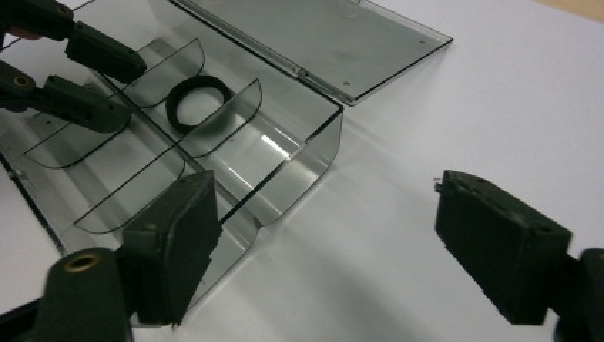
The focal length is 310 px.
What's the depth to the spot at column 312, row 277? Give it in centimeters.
14.8 centimeters
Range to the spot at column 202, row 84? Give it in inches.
8.3 inches
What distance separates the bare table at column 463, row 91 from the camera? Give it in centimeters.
19.7 centimeters
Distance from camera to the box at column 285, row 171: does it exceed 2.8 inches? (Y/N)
Y
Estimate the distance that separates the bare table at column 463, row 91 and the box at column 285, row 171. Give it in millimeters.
138 millimeters
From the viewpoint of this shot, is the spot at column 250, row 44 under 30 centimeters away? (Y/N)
Y
